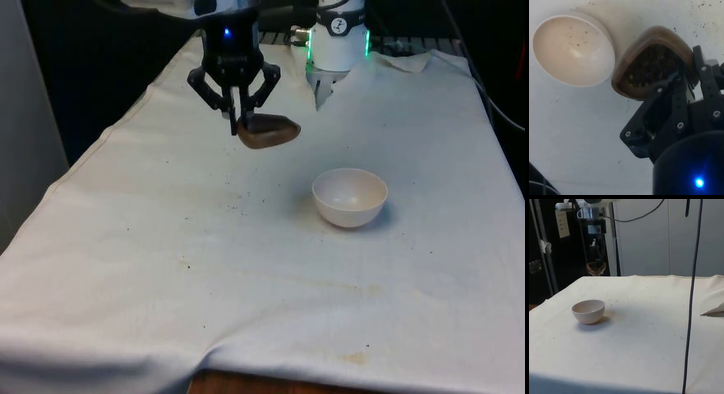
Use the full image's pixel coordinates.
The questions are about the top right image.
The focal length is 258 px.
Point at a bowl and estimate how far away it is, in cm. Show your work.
Pixel: (573, 49)
Endpoints: (537, 59), (612, 41)
Apparent size = sqrt((612 - 537)**2 + (59 - 41)**2) = 77 px
True size ~ 11.9 cm
Distance from the camera = focal length * true size / apparent size = 258 * 11.9 / 77 = 39.9 cm
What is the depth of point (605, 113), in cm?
53.6
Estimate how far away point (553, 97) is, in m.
0.513
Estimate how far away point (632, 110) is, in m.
0.526
